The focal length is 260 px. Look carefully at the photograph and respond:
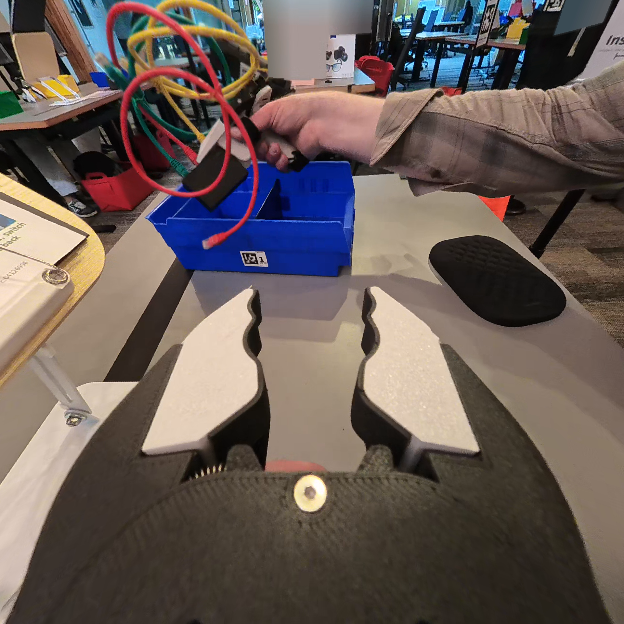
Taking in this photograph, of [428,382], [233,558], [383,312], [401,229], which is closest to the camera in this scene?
[233,558]

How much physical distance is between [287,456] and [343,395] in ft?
0.271

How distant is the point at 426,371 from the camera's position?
3.13 inches

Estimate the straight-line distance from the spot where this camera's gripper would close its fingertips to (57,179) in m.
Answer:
2.979

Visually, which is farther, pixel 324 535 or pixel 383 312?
pixel 383 312

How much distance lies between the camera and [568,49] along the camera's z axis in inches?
61.72

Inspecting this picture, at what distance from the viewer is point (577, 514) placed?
0.691 ft

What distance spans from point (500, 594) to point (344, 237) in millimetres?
345

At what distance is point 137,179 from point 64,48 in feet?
7.060

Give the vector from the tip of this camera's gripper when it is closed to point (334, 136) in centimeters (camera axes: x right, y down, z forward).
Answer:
(3.2, -24.0, 22.9)

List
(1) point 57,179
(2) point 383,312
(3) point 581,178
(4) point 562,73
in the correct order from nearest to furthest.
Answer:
(2) point 383,312
(3) point 581,178
(4) point 562,73
(1) point 57,179

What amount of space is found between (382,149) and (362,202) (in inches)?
9.86

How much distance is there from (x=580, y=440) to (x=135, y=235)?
2.424 ft

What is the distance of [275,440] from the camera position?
26.1cm

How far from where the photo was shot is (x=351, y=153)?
1.235 feet

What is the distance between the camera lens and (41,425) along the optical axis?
11.02 inches

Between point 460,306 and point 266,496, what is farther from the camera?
point 460,306

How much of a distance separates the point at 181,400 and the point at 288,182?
20.39 inches

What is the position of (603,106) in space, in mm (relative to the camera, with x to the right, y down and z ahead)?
(309, -218, 277)

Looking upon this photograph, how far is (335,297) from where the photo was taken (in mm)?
391

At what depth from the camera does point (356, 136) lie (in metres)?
0.359

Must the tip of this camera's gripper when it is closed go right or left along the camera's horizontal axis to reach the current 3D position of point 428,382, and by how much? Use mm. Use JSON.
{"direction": "right", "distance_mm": 34}

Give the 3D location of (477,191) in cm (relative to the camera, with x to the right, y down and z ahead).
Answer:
(23.1, -16.8, 36.4)

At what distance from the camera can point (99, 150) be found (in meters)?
2.589

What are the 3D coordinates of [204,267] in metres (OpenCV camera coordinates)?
(-0.181, -0.075, 0.440)

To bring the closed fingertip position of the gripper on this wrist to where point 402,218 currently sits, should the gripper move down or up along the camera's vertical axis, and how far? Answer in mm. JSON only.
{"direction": "up", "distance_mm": 177}

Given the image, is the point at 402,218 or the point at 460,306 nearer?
the point at 460,306
